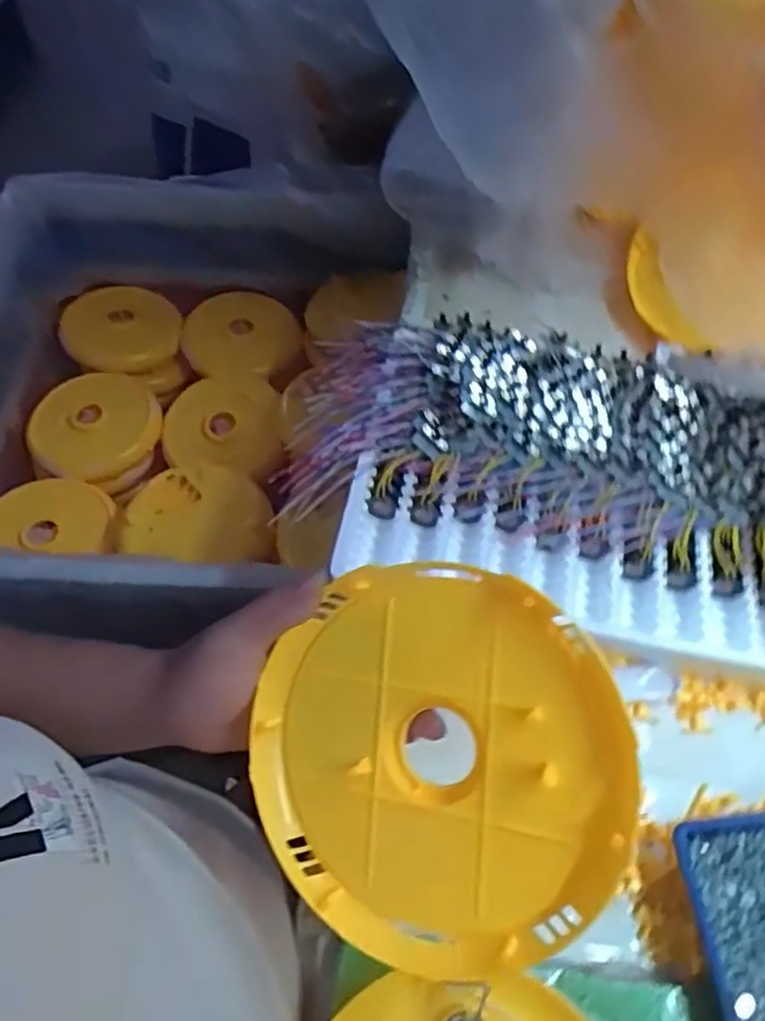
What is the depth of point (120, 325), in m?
1.02
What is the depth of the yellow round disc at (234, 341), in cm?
104.8
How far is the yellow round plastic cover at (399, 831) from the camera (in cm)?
32.0
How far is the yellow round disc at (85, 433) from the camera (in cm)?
95.3
